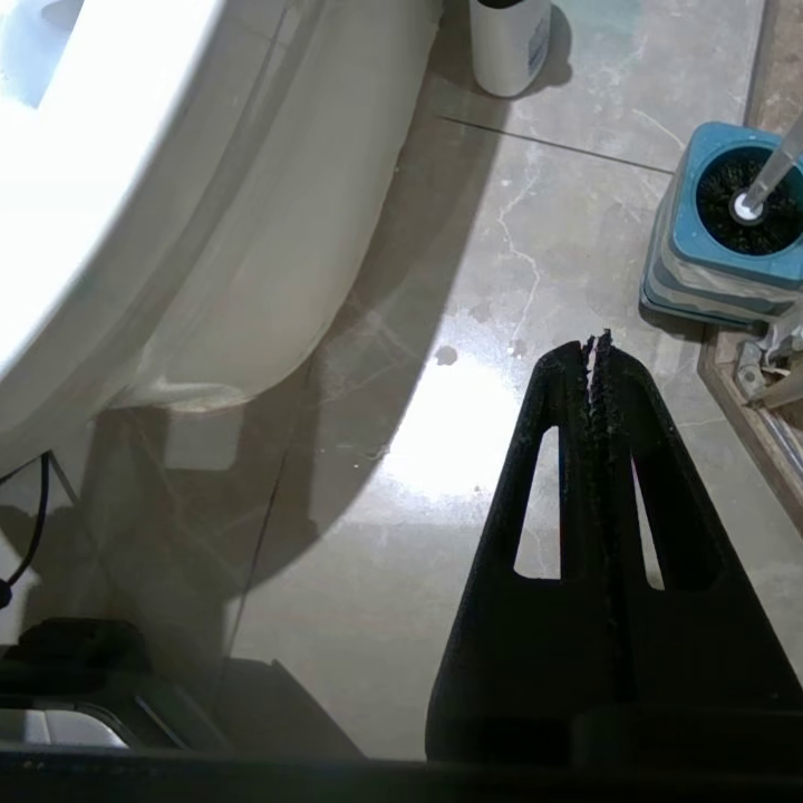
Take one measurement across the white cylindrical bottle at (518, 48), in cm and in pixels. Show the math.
Real size ≈ 6.6 cm
Endpoints: (472, 48), (547, 48)
Apparent size = 547 - 472 = 75 px
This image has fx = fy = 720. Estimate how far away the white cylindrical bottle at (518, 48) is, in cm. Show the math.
Distance from the camera = focal length × real size / apparent size = 720 × 6.6 / 75 = 63.4 cm
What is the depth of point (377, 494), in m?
0.62
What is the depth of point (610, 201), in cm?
65.7
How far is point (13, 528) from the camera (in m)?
0.62
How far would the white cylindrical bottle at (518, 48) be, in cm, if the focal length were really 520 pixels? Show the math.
Distance from the camera = focal length × real size / apparent size = 520 × 6.6 / 75 = 45.8 cm
